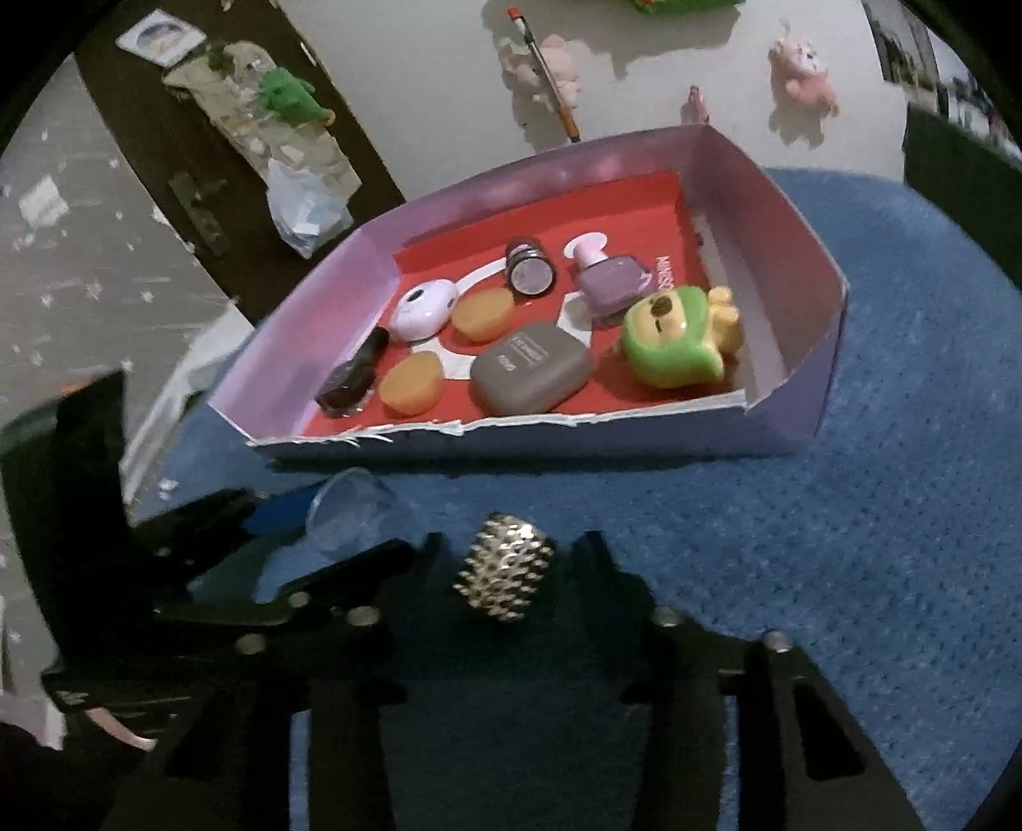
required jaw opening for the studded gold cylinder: 24 millimeters
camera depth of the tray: 104 millimeters
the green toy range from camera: 124 millimeters
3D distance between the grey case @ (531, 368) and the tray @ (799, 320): 108 millimeters
